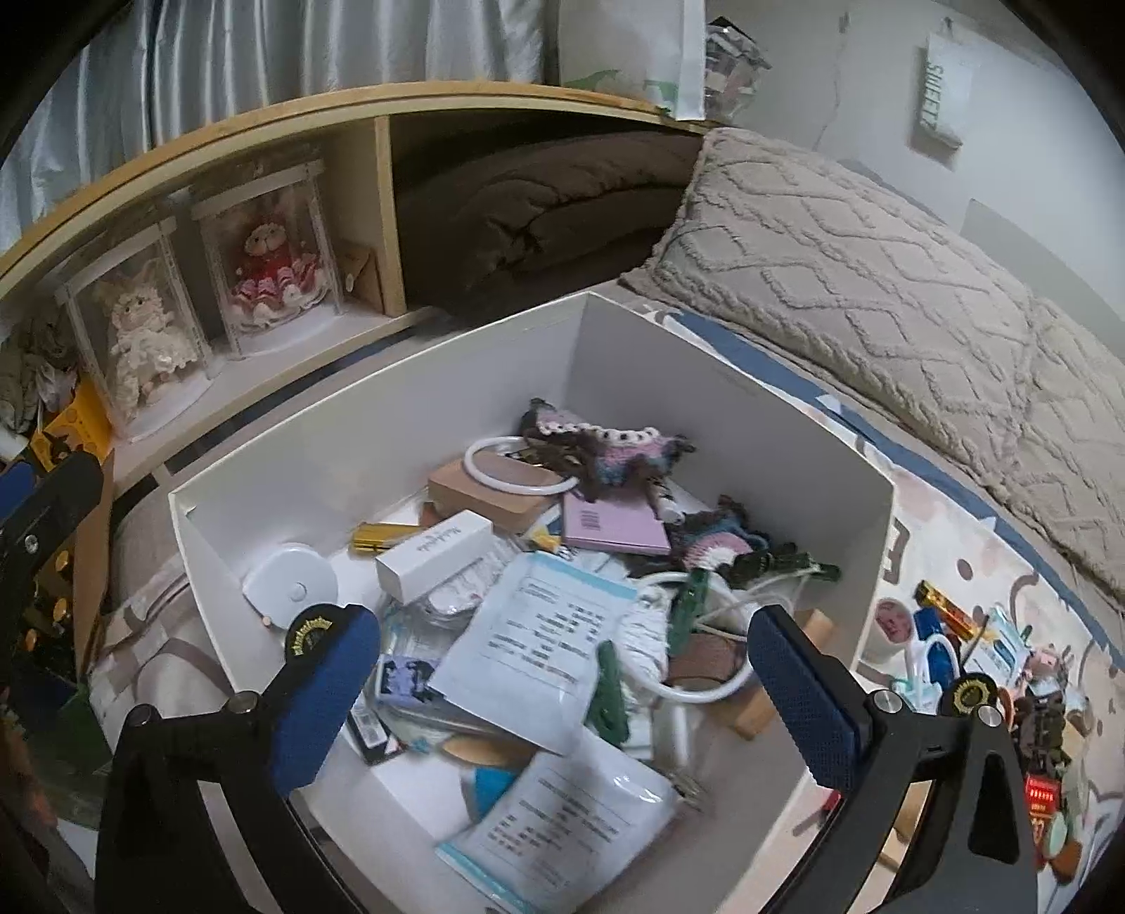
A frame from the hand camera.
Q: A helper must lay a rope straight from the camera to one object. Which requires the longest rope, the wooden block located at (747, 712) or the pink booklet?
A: the pink booklet
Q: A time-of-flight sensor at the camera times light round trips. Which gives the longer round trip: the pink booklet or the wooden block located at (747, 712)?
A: the pink booklet
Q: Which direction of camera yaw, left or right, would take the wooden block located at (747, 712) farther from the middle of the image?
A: left
